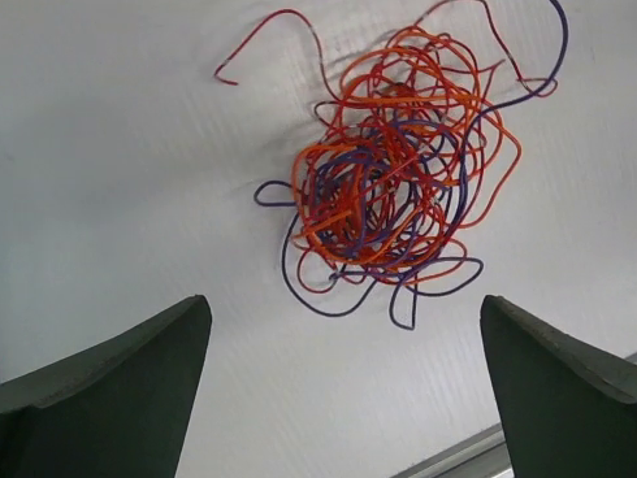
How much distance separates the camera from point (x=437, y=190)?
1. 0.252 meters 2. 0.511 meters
1. 0.252 meters
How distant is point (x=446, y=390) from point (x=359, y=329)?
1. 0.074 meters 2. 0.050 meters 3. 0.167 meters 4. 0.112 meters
1. 0.074 meters
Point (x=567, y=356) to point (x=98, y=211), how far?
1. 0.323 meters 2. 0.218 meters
2. 0.218 meters
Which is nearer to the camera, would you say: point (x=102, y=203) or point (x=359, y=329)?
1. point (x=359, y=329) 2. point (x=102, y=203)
2. point (x=102, y=203)
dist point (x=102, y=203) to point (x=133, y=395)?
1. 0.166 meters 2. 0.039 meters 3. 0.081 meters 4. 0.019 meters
1. 0.166 meters
